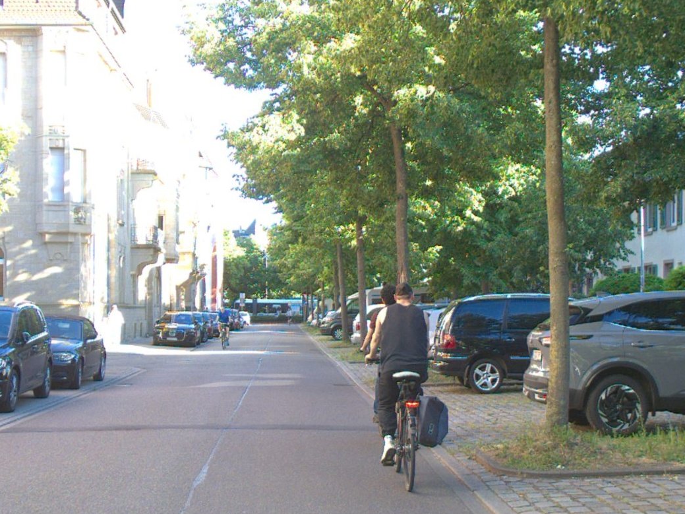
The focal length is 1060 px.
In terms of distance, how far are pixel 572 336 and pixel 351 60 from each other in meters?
3.79

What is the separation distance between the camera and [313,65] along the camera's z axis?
2100cm

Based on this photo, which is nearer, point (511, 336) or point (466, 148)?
point (511, 336)

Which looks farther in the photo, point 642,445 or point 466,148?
point 466,148

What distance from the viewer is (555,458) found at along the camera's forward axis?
991 cm

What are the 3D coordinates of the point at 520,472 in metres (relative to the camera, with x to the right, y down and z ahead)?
(1.61, 1.86, 9.61)

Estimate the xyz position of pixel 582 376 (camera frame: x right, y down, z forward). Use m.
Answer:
(2.78, 1.32, 12.41)

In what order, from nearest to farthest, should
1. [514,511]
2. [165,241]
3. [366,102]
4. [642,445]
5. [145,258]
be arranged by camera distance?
[514,511], [642,445], [366,102], [145,258], [165,241]

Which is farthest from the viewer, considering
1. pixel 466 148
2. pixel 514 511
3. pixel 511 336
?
pixel 466 148

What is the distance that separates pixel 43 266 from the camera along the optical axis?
40702mm

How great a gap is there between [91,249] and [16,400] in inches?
1080

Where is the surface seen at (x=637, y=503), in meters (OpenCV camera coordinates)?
(2.21, 1.76, 7.98)

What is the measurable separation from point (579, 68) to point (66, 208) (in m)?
31.5

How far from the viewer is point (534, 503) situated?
8255 millimetres

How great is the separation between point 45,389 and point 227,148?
263 inches

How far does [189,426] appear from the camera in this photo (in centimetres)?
1363

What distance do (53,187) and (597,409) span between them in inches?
1257

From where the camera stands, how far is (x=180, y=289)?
252 ft

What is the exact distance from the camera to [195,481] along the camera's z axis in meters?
9.07

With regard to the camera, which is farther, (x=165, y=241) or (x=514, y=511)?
(x=165, y=241)

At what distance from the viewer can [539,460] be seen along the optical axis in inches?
388

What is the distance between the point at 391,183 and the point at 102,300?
25.3 meters

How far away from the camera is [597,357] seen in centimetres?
1239
